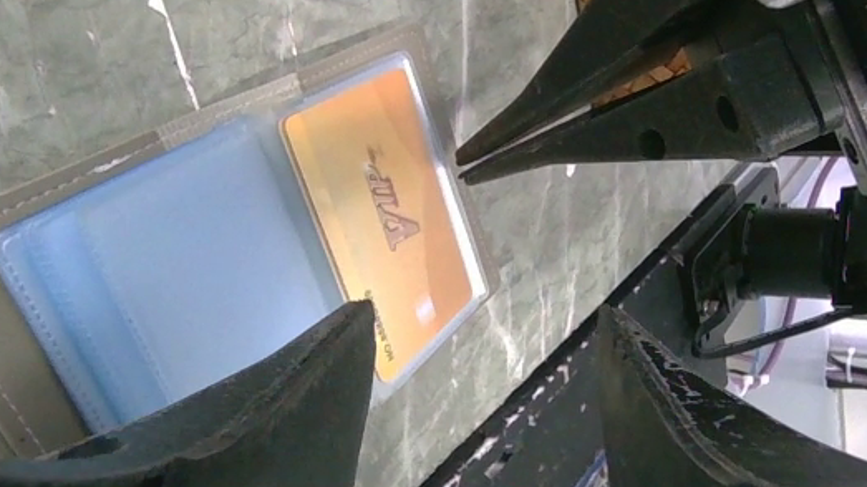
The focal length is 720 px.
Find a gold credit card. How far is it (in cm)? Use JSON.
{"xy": [357, 138], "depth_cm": 21.1}
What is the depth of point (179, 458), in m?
0.07
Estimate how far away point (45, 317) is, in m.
0.14
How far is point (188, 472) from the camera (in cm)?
6.6
